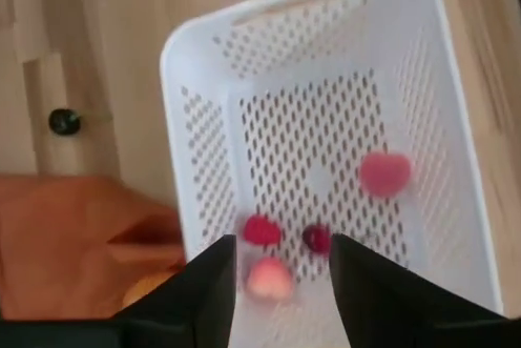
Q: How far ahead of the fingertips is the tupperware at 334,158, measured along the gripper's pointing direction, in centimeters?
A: 14.7
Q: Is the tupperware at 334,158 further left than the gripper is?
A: No.
